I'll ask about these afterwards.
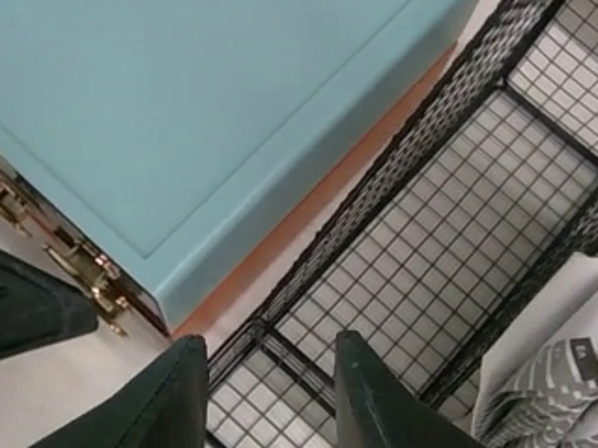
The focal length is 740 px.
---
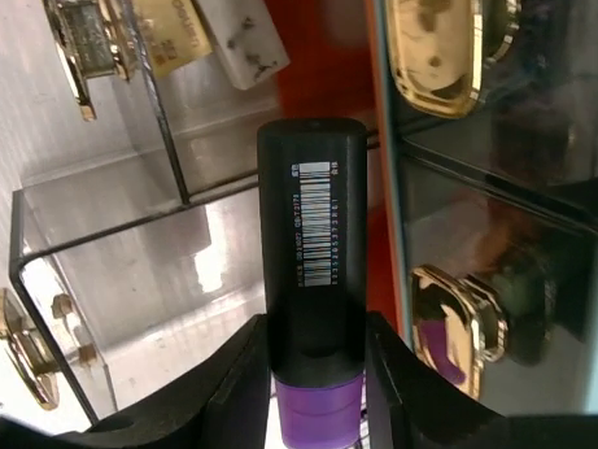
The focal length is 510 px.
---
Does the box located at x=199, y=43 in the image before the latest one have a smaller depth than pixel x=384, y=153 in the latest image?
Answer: no
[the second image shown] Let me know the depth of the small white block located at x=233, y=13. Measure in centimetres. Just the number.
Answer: 17.1
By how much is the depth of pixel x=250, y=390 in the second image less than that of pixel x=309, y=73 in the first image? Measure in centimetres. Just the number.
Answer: 22.2
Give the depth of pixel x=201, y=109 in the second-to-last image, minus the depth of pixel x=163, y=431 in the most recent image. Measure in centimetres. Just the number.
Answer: 24.5
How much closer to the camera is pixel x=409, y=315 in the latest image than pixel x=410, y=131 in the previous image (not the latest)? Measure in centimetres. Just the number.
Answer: 15.3
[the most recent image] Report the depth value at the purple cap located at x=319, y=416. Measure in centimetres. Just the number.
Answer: 13.6
